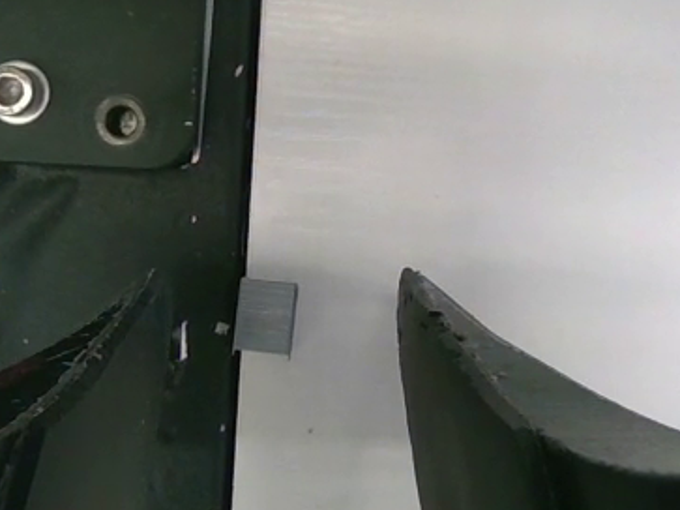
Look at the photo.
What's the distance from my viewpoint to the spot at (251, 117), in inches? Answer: About 6.3 in.
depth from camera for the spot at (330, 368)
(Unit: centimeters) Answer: About 16.7 cm.
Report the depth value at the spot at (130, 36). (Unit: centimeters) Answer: About 14.4 cm.
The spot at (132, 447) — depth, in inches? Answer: About 4.4 in.
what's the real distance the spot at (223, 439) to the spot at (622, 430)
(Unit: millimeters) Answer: About 105 mm.
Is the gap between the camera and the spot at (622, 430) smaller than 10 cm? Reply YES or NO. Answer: YES.
